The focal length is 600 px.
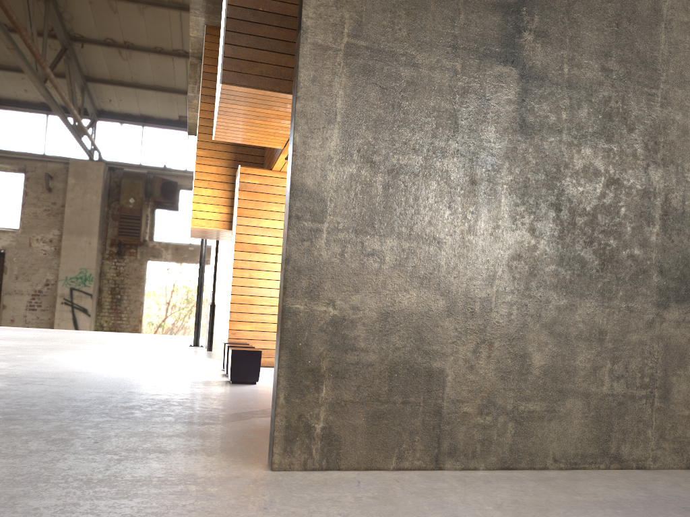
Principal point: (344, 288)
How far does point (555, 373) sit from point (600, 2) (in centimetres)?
228

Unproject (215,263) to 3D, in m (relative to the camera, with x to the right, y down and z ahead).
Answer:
(-2.67, -0.51, 12.35)

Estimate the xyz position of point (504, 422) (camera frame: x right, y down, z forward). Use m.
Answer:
(0.90, 0.76, 3.39)

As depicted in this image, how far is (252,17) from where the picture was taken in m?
6.04

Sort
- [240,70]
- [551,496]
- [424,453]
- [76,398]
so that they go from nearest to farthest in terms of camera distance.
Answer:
1. [551,496]
2. [424,453]
3. [76,398]
4. [240,70]

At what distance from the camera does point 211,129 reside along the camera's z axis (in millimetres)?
10263

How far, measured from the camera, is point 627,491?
3.09 meters

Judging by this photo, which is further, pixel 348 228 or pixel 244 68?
pixel 244 68

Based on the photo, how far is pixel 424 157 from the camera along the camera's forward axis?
10.9 ft

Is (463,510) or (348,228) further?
(348,228)

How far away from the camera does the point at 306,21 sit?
3.18 meters

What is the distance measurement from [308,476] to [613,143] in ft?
8.74

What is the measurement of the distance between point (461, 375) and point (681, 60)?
2485 millimetres

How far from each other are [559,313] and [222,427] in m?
2.36

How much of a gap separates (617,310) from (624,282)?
0.18 metres

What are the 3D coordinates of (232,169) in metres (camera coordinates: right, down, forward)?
(-1.94, -2.06, 10.33)

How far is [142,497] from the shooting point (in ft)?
8.19

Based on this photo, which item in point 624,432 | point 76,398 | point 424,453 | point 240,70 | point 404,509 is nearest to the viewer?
point 404,509

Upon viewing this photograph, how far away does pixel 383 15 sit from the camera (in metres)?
3.30

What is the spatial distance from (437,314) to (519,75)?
1493 mm

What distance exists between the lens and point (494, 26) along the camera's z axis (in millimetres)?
3466

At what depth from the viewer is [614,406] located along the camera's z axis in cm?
357

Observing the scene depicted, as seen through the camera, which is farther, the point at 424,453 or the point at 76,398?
the point at 76,398
